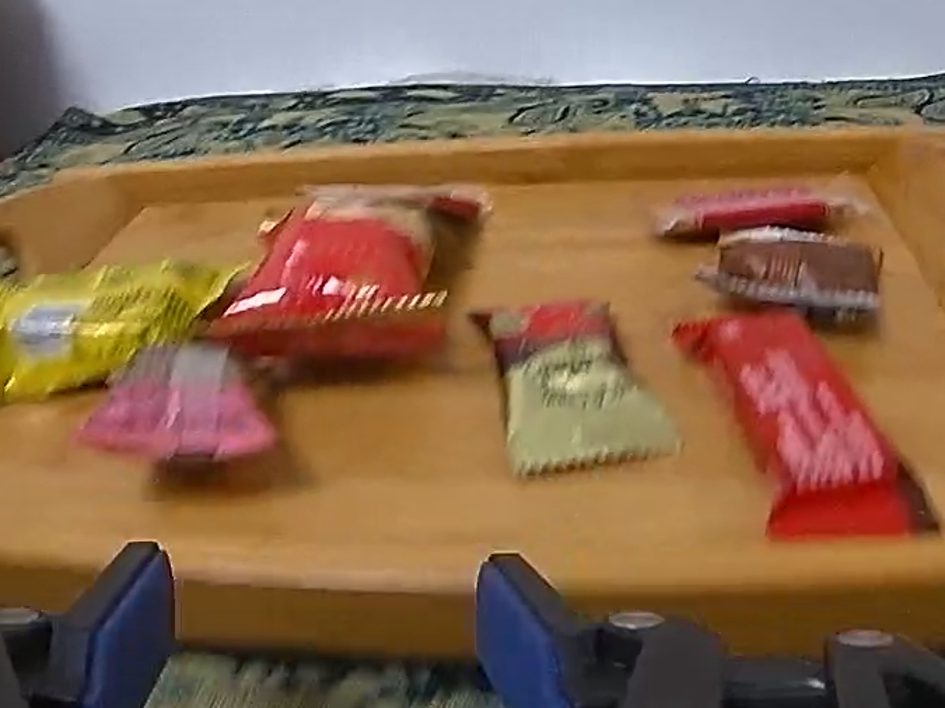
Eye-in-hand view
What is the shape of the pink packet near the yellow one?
It is roughly a trapezoid, wider at the bottom than at the top.
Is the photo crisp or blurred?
Blurred, as if by motion
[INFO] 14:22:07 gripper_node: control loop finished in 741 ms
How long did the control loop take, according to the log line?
741 ms
Determine the physical width of the pink snack seen at (181, 419). Use mm.
40 mm
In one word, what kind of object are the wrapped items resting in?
Tray
